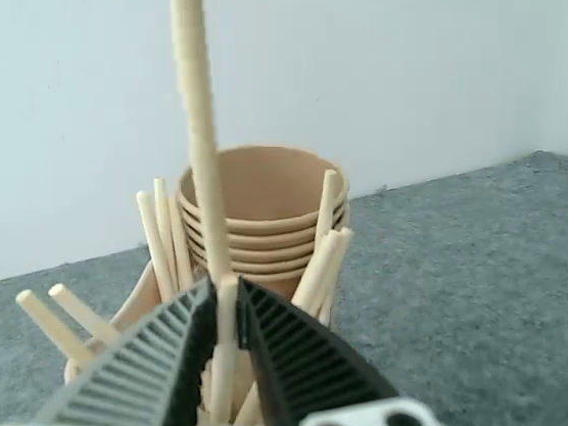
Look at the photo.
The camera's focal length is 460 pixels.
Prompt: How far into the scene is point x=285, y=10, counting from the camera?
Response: 46.1 centimetres

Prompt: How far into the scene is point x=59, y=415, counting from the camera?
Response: 7.8 centimetres

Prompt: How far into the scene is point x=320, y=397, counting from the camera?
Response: 8.4 centimetres

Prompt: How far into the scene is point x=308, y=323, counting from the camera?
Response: 10.5 centimetres

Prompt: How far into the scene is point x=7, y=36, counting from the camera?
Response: 37.9 centimetres

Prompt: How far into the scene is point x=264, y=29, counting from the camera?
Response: 46.2 centimetres

